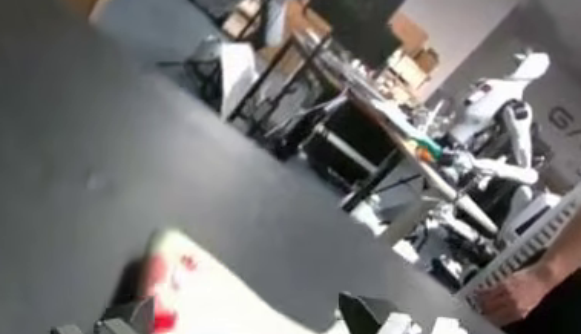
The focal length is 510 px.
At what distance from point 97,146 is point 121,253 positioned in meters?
0.106

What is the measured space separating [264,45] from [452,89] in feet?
12.767

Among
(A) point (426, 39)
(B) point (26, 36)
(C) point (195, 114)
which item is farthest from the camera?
(A) point (426, 39)

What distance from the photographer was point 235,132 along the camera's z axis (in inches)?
23.44

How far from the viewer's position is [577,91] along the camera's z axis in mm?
6642

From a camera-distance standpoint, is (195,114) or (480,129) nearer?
(195,114)

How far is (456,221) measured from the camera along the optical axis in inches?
88.53

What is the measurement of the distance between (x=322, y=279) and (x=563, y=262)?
0.723 metres

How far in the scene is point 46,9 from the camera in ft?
1.567

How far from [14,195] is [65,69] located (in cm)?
19.0

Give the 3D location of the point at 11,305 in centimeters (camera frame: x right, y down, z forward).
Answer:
(-12.0, 6.0, 20.2)

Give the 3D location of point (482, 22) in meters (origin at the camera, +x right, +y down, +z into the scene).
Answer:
(2.440, -1.858, 6.891)

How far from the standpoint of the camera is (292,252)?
0.459 m

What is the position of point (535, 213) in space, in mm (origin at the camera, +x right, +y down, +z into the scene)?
(929, 181, 2037)

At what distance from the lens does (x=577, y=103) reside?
21.875 ft

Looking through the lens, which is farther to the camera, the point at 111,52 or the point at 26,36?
the point at 111,52

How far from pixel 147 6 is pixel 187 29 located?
0.450 meters

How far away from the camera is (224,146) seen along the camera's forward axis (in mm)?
540

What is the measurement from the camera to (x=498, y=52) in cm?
688.4

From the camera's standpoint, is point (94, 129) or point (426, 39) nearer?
point (94, 129)

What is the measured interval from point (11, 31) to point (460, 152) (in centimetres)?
263.3

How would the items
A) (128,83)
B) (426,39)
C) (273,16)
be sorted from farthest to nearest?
(426,39), (273,16), (128,83)

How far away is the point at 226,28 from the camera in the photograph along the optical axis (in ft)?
19.969
